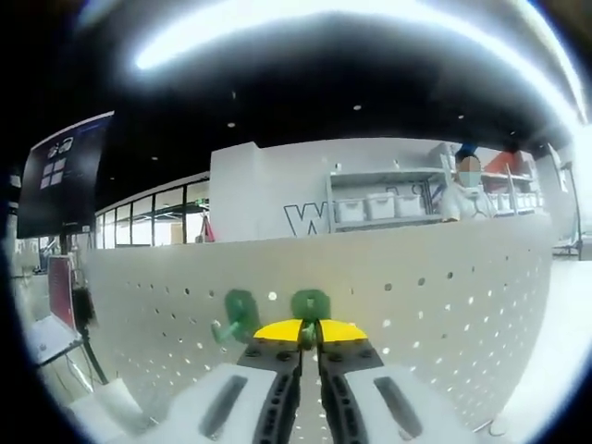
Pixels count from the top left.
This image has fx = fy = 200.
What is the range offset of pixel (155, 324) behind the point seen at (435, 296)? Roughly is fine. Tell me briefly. Pixel (155, 324) is 21 millimetres farther back.
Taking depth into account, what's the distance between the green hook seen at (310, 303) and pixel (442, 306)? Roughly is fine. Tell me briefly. Just about 99 millimetres.
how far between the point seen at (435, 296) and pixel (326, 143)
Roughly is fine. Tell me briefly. They're about 2910 millimetres apart.
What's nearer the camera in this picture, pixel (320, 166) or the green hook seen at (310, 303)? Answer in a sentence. The green hook seen at (310, 303) is closer to the camera.
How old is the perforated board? The photo can't tell its age.
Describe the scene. A gripper with yellow tips faces a pale perforated board with green pieces mounted on it. Behind the board are shelves with white bins and a person wearing a face mask. The room has a dark ceiling with bright curved-looking strip lights, and a dark screen stands on the left.
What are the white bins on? The white bins are on the shelves behind the perforated board.
